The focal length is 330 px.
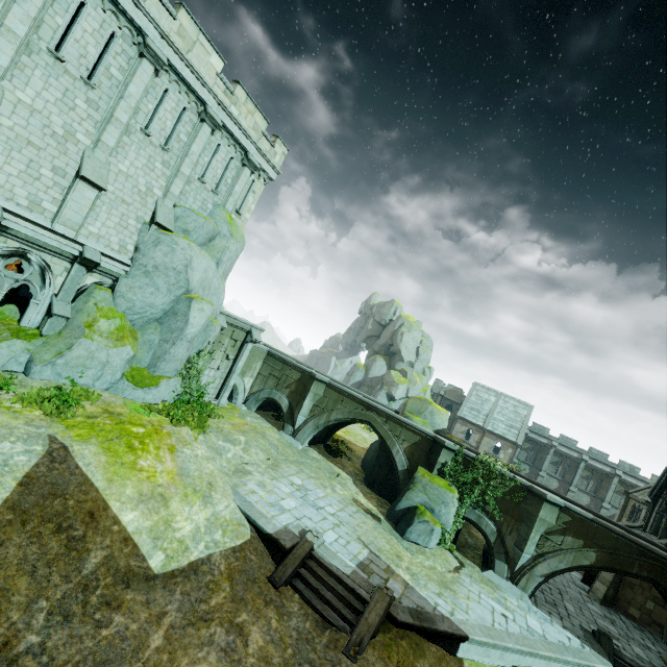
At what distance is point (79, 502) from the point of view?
29.6 ft

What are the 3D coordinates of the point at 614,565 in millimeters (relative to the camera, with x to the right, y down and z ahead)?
(12639, 10435, 15008)

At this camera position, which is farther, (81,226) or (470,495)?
(470,495)

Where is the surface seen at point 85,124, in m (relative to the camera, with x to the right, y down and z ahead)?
(-9.43, -7.96, 12.71)

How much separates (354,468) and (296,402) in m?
6.15

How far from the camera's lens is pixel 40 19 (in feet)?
35.6

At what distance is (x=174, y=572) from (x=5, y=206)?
12998mm

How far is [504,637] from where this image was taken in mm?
12211

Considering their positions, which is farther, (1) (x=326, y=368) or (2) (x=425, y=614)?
(1) (x=326, y=368)

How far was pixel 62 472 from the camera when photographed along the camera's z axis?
30.5ft

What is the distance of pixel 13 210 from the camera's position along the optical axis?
11.5 metres

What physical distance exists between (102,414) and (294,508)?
853 cm

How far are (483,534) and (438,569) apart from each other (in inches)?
157

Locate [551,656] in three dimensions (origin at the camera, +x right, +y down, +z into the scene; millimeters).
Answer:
(8168, 12067, 12477)

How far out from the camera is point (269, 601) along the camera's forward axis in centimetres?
1000

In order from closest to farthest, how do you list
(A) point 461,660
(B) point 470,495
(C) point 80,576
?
(C) point 80,576 → (A) point 461,660 → (B) point 470,495

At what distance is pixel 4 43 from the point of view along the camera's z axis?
34.0 feet

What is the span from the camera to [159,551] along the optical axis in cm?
952

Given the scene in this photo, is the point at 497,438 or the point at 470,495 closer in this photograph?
the point at 470,495

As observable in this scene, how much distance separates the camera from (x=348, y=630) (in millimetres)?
10164

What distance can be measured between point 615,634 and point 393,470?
13.1m

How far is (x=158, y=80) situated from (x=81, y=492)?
1597 cm

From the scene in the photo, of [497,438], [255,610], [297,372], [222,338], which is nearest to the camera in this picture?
[255,610]
